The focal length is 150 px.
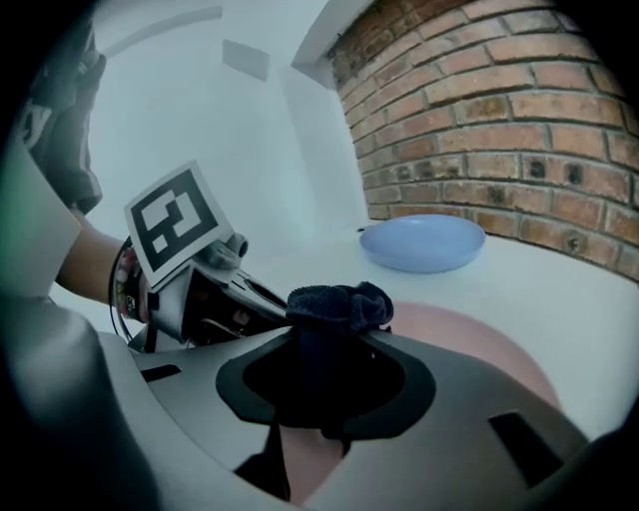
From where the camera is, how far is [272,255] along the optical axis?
502 millimetres

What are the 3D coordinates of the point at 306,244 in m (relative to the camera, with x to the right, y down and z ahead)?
(-0.068, -0.033, 0.524)

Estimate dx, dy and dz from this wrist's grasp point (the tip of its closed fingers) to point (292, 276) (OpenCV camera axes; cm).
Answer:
(-6.7, -0.1, 22.0)

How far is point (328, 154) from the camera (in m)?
0.472

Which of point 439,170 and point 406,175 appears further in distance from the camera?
point 406,175

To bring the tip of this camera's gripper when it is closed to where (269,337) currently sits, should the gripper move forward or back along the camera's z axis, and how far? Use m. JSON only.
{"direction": "back", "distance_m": 0.026}

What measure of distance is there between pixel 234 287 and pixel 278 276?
258mm

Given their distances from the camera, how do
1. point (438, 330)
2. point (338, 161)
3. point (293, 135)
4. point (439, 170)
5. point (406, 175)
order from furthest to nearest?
point (338, 161)
point (293, 135)
point (406, 175)
point (439, 170)
point (438, 330)

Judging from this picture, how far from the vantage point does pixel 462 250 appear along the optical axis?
0.222 m

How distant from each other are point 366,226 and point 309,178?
0.854ft

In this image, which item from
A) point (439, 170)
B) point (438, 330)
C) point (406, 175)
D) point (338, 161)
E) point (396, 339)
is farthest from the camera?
point (338, 161)

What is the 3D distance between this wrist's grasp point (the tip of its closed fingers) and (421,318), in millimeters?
125

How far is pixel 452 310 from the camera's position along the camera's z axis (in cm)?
13.8

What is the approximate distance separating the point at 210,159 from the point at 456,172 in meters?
0.732

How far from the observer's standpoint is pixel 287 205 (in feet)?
1.571

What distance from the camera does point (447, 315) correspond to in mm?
136

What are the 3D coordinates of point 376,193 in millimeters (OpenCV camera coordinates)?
(180, -212, 495)

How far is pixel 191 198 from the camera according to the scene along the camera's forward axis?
0.073 metres

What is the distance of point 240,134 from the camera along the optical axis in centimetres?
38.8

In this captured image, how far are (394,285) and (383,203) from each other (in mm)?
368

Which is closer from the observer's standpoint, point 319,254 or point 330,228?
point 319,254

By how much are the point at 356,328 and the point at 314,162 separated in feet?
1.715

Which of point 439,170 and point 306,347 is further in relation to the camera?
point 439,170

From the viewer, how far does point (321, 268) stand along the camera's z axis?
12.70 inches

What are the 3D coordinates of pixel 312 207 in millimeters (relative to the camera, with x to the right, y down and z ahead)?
(-46, -160, 507)

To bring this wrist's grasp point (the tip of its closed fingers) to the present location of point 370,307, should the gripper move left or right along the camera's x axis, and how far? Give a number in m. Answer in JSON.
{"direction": "right", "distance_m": 0.039}

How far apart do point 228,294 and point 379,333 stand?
0.338 feet
